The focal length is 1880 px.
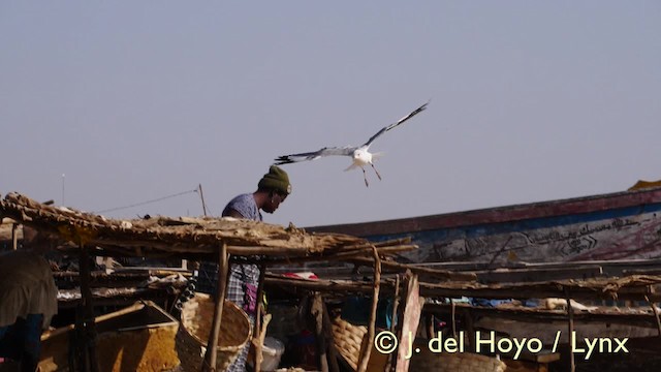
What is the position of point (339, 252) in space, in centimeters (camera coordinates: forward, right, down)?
(1348, 6, 48)

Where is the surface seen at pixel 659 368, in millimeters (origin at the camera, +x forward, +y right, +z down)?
(17516, 3063, 1697)

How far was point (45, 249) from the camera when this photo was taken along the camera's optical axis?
13.1 meters

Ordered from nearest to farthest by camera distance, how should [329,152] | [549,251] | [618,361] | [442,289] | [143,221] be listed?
[143,221] → [442,289] → [618,361] → [329,152] → [549,251]

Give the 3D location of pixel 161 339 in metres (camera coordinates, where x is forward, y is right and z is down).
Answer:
(15.84, -1.42, 1.29)

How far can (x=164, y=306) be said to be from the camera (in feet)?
59.3

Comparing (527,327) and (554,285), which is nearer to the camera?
(554,285)

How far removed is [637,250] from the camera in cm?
2769

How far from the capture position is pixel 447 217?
101 feet

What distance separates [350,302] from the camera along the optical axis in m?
17.3

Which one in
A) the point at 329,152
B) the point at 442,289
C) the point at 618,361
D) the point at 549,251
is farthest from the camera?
the point at 549,251

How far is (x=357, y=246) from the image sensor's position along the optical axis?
13.3 metres

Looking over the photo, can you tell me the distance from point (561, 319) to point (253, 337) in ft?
10.6

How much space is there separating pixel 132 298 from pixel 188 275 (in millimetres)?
1903

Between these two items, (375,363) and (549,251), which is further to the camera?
(549,251)

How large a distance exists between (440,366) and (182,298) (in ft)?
7.45

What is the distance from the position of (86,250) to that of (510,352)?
5371 millimetres

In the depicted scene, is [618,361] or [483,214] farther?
[483,214]

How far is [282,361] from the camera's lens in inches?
737

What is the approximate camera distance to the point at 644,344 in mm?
17656

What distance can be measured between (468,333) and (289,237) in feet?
17.1

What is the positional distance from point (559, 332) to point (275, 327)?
2.98 metres

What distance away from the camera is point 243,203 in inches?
611
